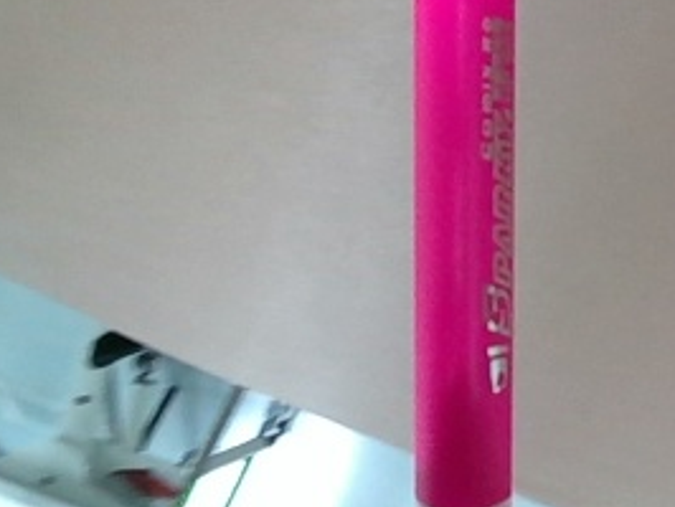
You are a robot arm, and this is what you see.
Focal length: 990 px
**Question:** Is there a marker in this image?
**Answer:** Yes.

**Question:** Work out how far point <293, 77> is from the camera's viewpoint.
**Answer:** The camera is 16.5 inches from point <293, 77>.

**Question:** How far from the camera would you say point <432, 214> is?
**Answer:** It's about 5.5 inches away.

